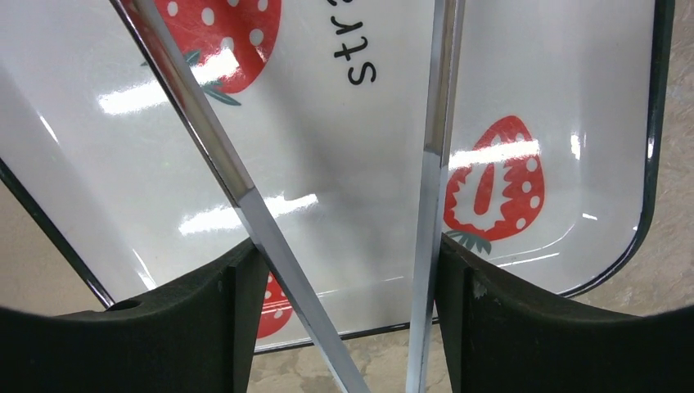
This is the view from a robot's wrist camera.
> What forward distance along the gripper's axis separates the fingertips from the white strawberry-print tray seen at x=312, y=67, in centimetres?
4.8 cm
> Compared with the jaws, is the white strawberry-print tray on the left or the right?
Left
